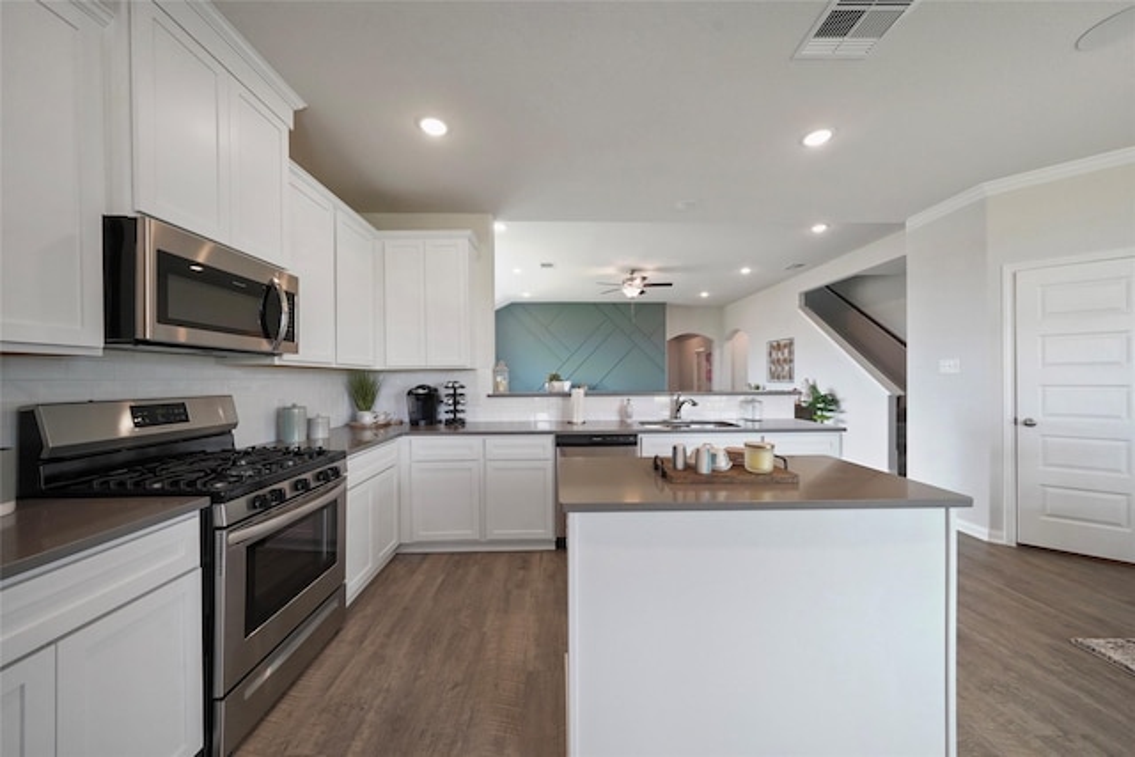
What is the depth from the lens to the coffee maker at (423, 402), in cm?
335.1
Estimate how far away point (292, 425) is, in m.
2.414
